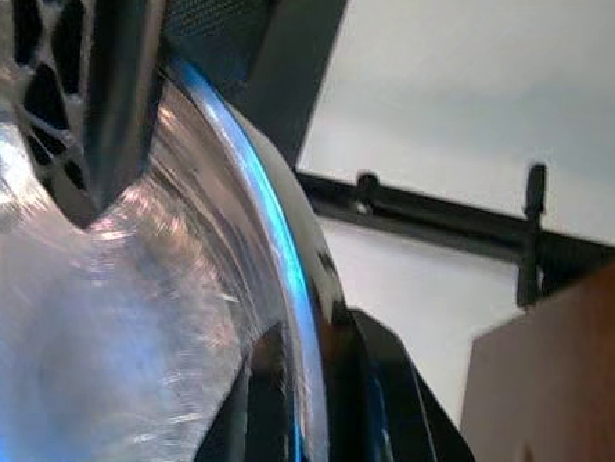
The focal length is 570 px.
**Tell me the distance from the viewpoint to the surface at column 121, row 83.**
0.092 m.

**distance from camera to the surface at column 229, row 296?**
0.118 m.

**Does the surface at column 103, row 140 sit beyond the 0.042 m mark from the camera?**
Yes.

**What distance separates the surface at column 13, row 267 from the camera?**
0.143 m.

